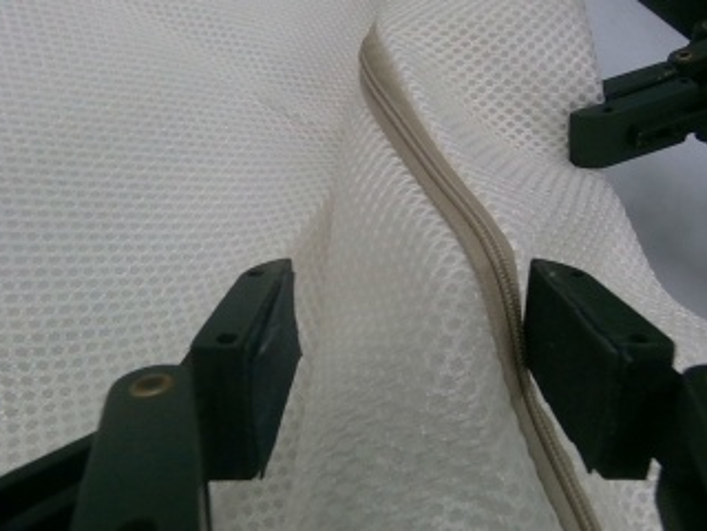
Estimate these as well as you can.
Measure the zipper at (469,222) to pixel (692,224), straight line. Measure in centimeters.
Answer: 21.7 centimeters
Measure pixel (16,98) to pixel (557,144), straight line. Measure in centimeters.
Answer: 19.2 centimeters
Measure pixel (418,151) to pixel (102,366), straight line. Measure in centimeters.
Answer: 10.2 centimeters
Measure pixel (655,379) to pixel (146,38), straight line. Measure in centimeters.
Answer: 21.4 centimeters
